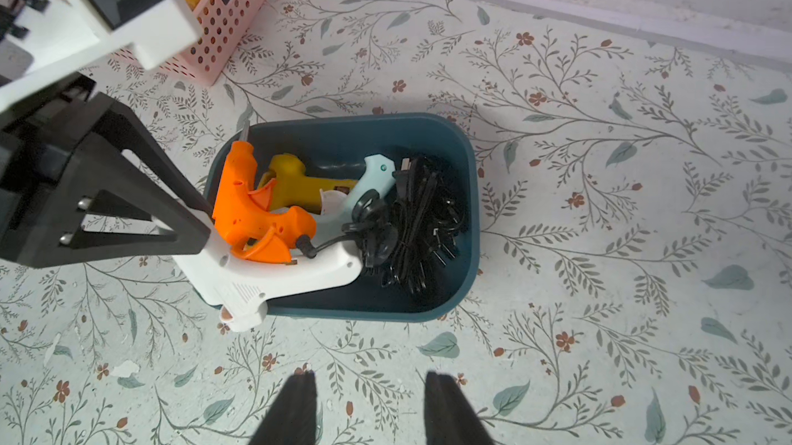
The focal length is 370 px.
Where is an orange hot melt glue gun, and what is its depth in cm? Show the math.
Location: (245, 221)
Edges: (221, 175), (293, 259)
Size in pixels = sqrt((293 - 221)**2 + (259 - 175)**2) = 111 px
Physical size ~ 8.6 cm
Depth = focal length * physical size / size in pixels = 370 * 8.6 / 111 = 28.7 cm
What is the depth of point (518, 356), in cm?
30.2
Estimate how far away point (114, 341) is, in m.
0.39
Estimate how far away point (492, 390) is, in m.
0.30
